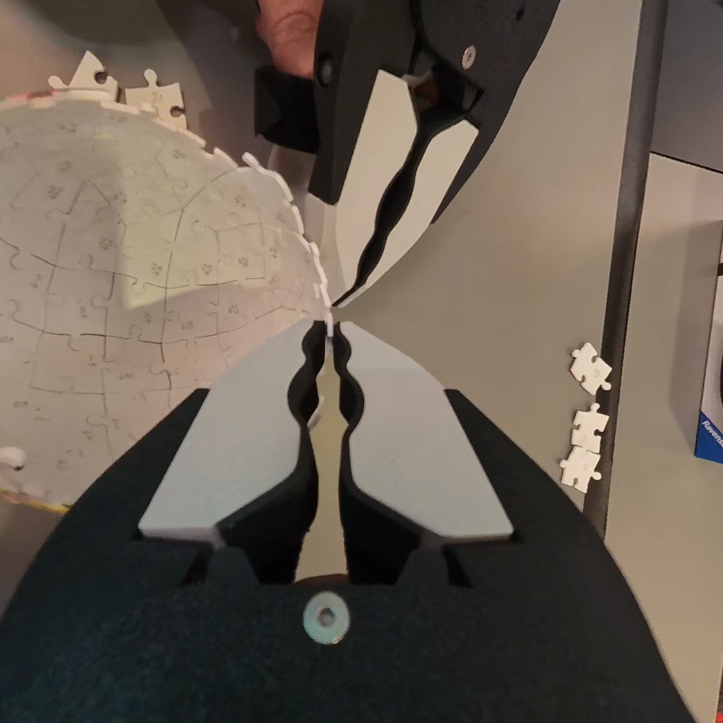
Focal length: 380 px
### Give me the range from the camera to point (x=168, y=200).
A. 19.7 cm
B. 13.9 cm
B. 13.9 cm

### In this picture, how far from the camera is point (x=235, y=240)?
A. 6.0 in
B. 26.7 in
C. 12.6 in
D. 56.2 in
A. 6.0 in

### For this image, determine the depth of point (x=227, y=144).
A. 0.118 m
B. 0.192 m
B. 0.192 m

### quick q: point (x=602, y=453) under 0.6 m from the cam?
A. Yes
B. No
A. Yes

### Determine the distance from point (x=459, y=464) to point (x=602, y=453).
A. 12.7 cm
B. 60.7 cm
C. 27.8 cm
C. 27.8 cm

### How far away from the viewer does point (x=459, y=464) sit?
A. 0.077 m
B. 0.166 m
A. 0.077 m

